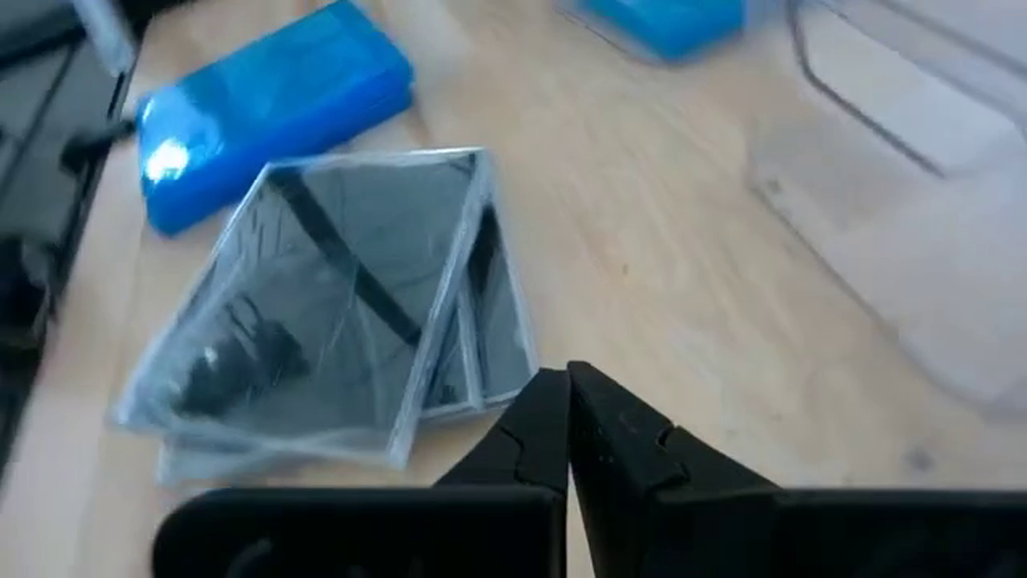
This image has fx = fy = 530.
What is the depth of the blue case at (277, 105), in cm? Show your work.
Physical span: about 16.8 cm
Endpoints: (142, 173), (395, 47)
Span in pixels = sqrt((395 - 142)^2 + (173 - 47)^2) = 283 px
Distance from the camera = focal length * physical span / span in pixels = 530 * 16.8 / 283 = 31.5 cm
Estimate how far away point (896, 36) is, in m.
0.27
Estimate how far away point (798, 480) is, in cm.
15.9
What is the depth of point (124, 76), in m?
0.46
